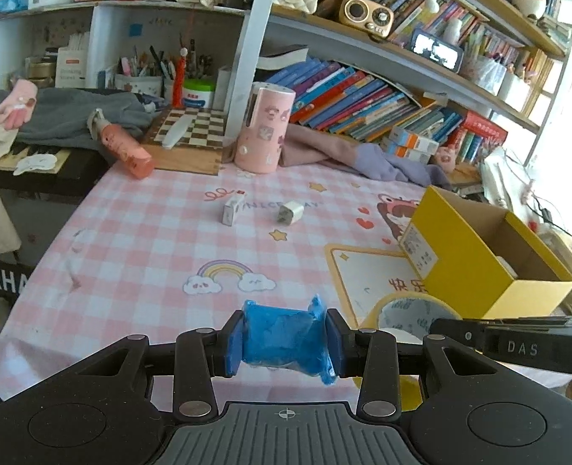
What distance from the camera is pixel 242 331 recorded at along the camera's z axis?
0.123 meters

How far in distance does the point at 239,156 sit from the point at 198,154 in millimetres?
94

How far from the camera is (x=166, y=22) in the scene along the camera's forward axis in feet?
2.473

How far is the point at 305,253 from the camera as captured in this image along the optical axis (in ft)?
1.395

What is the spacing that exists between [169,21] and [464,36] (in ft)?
2.835

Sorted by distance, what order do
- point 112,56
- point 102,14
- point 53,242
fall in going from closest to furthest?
1. point 53,242
2. point 102,14
3. point 112,56

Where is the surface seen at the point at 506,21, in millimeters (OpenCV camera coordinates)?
(659, -642, 604)

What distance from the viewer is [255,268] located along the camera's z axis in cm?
37.4

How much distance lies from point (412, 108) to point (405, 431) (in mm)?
905

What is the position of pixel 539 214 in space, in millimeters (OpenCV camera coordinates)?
(677, -53, 639)

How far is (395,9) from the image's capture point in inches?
24.78

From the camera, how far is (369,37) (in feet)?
1.971

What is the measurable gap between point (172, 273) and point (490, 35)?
1.044 meters

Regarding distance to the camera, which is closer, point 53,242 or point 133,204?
point 53,242

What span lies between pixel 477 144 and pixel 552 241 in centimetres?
46.1

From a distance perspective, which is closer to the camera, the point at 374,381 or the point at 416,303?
the point at 374,381

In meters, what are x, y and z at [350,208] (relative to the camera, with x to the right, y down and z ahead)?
(0.119, -0.045, 0.572)

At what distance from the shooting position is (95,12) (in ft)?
1.727

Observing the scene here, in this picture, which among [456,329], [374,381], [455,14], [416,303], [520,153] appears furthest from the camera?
[520,153]

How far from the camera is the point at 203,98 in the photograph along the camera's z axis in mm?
718

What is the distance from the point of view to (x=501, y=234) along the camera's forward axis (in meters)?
0.523

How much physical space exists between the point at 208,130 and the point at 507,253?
64.0 cm

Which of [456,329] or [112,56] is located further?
[112,56]
